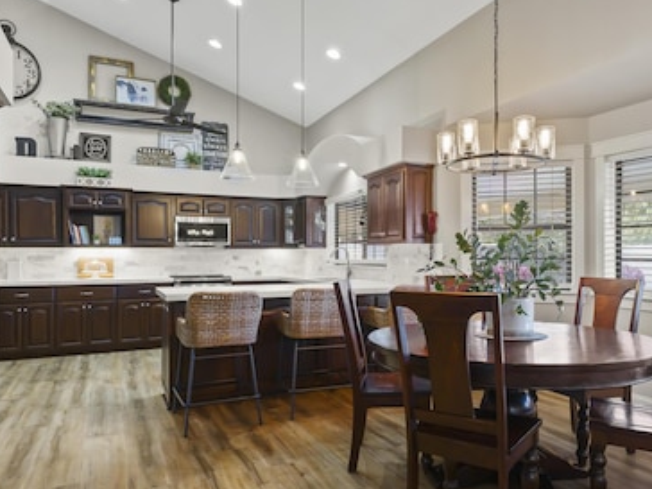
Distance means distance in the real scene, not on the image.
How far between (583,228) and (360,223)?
3.14 m

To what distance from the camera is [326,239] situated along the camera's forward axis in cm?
791

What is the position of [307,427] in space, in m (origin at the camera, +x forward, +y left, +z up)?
(3.58, 0.12, -1.29)

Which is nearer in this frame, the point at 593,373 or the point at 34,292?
the point at 593,373

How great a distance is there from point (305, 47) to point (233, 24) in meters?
0.87

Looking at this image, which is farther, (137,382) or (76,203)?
(76,203)

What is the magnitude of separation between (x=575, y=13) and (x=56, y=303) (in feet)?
20.1

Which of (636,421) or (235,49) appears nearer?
(636,421)

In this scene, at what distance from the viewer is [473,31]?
4492 mm

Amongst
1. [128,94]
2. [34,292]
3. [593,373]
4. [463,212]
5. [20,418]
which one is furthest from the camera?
[128,94]

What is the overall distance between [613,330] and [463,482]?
1.20 meters

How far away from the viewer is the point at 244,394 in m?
4.26

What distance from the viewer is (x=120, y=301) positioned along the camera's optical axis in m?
6.57

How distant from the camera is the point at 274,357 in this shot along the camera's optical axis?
441cm

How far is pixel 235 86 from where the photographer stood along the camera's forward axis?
7.76m

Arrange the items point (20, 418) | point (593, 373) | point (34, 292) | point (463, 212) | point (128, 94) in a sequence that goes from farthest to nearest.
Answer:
point (128, 94) → point (34, 292) → point (463, 212) → point (20, 418) → point (593, 373)

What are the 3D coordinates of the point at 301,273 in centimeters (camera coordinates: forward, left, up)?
(827, 35, -47)

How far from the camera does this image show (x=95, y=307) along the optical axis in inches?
254

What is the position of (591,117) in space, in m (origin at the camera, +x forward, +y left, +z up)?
(4.30, -2.33, 1.11)

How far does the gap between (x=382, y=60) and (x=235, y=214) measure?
10.6 feet

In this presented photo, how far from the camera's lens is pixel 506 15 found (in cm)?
408

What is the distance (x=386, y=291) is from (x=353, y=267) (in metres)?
2.45

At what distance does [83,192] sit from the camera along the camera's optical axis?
22.2 feet
